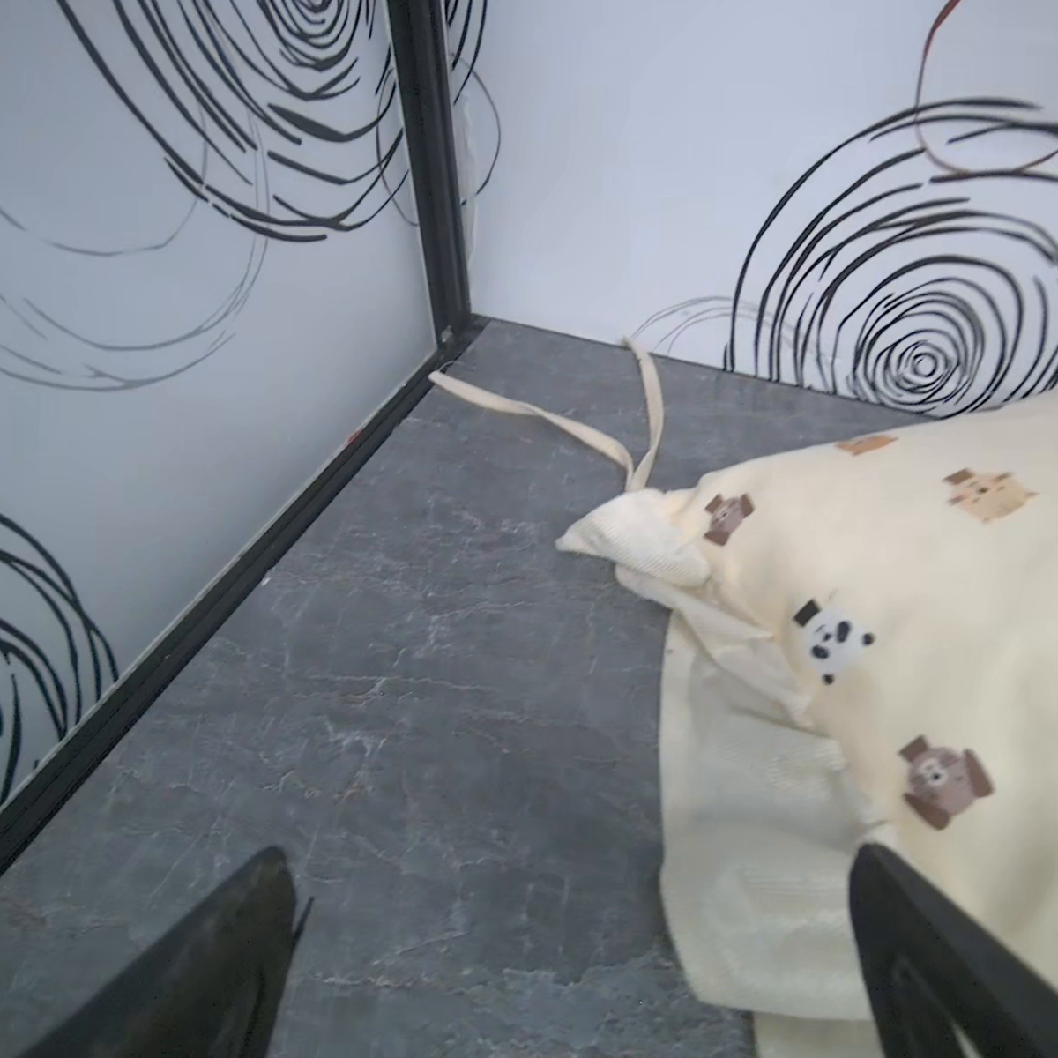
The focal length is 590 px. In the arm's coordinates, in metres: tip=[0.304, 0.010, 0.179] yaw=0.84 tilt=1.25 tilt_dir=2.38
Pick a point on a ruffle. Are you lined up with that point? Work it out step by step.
Ruffle: pixel (754, 825)
Going straight down, the gripper lands at: (538, 1021)
Offset right in the image: about 0.091 m
Offset up in the image: about 0.062 m
Image right, in the arm's axes = (cos(yaw), sin(yaw)) = (cos(0.84), sin(0.84)) = (0.667, 0.745)
Image up, in the arm's axes = (-sin(yaw), cos(yaw)) = (-0.745, 0.667)
Move = offset right * image right + offset up * image up = 0.091 * (0.667, 0.745) + 0.062 * (-0.745, 0.667) = (0.015, 0.109) m
New position = tip + move = (0.304, 0.010) + (0.015, 0.109) = (0.319, 0.119) m
Length of the move = sqrt(0.015^2 + 0.109^2) = 0.110 m
Lined up (within 0.02 m)? 0.110 >= 0.02, so no
